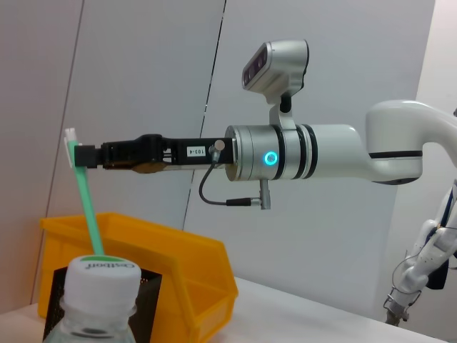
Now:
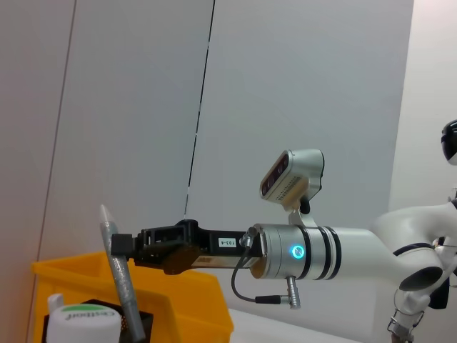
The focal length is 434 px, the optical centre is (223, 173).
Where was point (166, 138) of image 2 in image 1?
[177, 103]
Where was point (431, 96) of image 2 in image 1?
[445, 77]
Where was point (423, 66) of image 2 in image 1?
[440, 45]
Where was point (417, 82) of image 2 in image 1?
[432, 61]
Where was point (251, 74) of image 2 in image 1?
[267, 41]
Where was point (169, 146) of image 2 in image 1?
[180, 111]
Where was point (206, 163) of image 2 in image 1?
[216, 130]
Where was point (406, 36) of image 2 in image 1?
[430, 9]
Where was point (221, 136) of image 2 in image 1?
[232, 103]
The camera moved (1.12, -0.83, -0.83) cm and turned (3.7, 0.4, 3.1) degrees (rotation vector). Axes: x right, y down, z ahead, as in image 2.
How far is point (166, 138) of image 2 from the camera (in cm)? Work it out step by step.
Same point in image 1: (177, 103)
Lens distortion: small
Without the rotation = (177, 103) rotated by (-3.7, -0.4, -3.1) degrees = (171, 134)
Parallax in x = 171 - 166 = 5 px, too small to triangulate
Depth by eye ~ 84.6 cm
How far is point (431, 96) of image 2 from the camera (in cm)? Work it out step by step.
Same point in image 1: (445, 77)
Lens distortion: small
Without the rotation = (445, 77) rotated by (-3.7, -0.4, -3.1) degrees = (434, 95)
Parallax in x = 434 - 431 = 3 px, too small to triangulate
Depth by eye ~ 244.3 cm
